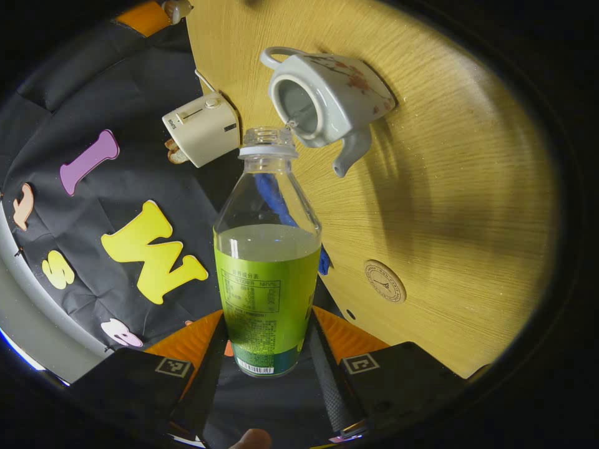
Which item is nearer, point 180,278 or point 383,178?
point 383,178

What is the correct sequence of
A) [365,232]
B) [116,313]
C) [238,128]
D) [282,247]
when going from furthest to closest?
[116,313] > [238,128] > [365,232] > [282,247]

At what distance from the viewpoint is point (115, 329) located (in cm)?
49.3

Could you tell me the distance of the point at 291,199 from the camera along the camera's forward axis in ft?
0.30

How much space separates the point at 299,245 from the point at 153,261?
0.67 m

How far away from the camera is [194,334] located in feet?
0.28

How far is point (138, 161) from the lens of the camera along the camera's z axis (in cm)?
46.2

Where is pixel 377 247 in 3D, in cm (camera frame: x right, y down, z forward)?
(11.6, 3.7, 27.7)

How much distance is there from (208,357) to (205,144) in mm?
441

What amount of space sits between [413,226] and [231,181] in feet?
1.77

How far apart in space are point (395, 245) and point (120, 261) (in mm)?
810

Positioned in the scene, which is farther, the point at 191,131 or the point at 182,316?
the point at 182,316

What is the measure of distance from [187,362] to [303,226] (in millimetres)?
90

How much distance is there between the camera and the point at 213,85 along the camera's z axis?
36.4cm

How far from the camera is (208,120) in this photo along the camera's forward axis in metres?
0.33

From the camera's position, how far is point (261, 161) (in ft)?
0.30

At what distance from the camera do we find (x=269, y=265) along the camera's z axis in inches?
3.29

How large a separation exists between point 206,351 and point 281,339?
0.04m

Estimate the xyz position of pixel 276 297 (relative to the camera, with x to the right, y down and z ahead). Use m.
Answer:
(-0.010, 0.039, 0.088)

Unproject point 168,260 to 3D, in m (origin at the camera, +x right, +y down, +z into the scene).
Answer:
(-0.426, 0.138, 0.544)

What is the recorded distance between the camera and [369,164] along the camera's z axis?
20.1cm

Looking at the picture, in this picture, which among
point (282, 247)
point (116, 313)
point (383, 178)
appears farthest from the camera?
point (116, 313)

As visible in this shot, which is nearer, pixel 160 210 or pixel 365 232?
pixel 365 232
